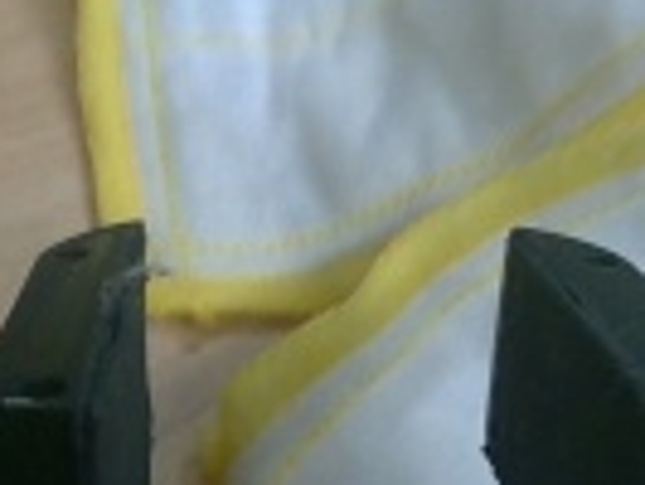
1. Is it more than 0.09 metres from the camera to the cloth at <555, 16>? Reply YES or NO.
YES
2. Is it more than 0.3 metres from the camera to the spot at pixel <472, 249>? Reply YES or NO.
NO
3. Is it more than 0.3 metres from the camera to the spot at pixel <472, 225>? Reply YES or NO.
NO
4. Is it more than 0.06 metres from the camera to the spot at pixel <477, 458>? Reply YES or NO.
YES
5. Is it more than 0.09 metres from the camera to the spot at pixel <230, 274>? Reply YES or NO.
YES
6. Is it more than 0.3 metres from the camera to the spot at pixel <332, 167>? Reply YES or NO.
NO
